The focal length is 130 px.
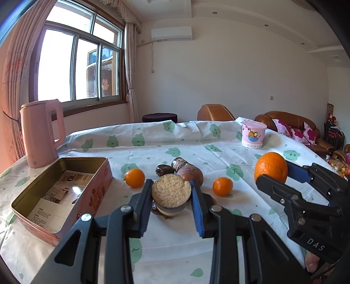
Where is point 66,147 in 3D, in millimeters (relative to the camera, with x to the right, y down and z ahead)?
(-396, -8, 393)

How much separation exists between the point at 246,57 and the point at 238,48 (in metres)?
0.246

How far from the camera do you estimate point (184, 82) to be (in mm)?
2328

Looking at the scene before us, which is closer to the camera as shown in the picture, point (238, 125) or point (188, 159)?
point (188, 159)

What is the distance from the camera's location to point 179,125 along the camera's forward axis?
1.629ft

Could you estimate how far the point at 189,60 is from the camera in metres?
2.142

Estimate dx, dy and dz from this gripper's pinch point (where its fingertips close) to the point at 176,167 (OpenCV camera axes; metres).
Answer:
(0.011, 0.001, 0.144)

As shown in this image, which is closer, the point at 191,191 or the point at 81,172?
the point at 191,191

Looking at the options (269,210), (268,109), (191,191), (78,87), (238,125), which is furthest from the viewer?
(268,109)

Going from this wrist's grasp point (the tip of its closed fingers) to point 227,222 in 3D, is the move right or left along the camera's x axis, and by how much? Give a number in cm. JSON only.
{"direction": "right", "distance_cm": 3.3}

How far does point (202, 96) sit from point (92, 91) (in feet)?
6.305

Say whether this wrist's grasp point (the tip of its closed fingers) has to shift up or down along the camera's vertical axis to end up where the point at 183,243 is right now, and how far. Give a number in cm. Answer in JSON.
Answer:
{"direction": "down", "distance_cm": 8.1}

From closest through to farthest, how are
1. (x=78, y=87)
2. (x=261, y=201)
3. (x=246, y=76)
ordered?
(x=261, y=201)
(x=78, y=87)
(x=246, y=76)

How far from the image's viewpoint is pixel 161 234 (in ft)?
0.489

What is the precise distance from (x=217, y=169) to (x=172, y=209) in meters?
0.226

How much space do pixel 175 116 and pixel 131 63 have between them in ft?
4.224

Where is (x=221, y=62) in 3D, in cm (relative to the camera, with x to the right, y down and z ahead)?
(96.8, -168.2, 206.3)

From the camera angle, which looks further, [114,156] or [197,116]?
[197,116]

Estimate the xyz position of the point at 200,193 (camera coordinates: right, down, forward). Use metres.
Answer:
(0.022, 0.034, 0.096)

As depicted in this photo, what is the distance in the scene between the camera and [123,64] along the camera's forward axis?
6.479 feet

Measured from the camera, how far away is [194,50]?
2.042 m

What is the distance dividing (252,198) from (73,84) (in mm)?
1730

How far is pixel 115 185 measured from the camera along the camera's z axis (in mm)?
244

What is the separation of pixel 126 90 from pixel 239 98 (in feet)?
7.121

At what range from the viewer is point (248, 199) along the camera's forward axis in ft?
0.643

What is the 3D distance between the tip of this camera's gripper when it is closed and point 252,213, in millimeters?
151

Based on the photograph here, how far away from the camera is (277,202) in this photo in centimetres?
17.0
